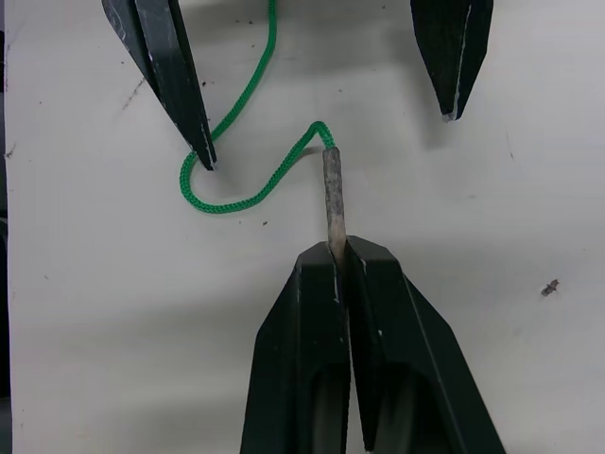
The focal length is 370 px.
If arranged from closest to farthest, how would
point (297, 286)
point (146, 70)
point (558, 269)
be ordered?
point (297, 286) → point (146, 70) → point (558, 269)

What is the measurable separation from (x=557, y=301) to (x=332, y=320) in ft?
0.314

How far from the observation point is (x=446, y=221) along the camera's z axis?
123 millimetres

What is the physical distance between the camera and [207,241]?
12.0cm

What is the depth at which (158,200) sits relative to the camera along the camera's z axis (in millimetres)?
124

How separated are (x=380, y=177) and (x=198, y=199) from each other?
0.200 feet

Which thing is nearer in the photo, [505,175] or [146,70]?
[146,70]

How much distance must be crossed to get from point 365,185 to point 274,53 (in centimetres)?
6.4

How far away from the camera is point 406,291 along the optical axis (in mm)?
71

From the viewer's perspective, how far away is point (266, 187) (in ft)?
0.399

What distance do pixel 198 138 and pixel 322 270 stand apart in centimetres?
5.1

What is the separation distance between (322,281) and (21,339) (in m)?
0.105

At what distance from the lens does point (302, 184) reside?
0.410 feet

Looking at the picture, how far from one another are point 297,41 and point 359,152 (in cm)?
5.3

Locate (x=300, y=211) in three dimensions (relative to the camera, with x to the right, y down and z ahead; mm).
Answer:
(-1, -4, 122)

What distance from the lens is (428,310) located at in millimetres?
71

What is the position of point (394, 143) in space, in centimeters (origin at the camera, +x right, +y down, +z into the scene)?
(3.2, -2.8, 12.9)

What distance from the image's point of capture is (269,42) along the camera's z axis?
0.463 feet

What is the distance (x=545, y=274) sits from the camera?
0.398ft

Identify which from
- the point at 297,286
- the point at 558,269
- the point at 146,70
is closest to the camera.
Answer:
the point at 297,286

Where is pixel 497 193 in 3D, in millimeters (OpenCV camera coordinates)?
(67, -11, 127)

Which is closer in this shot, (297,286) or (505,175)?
(297,286)

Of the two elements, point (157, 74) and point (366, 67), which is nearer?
point (157, 74)
